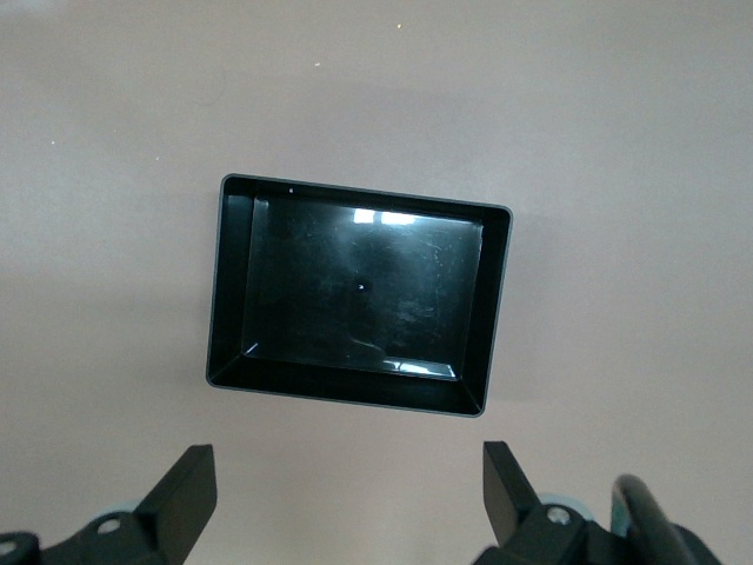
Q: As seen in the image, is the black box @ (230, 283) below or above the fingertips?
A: The black box @ (230, 283) appears above the fingertips in the image.
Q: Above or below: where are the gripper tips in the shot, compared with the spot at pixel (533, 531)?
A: In the shot, the gripper tips are above the spot at pixel (533, 531).
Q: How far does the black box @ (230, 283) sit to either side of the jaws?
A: Approximately 16.3 cm to the left.
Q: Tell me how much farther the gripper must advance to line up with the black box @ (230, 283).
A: Roughly 38.3 cm ahead of the tips.
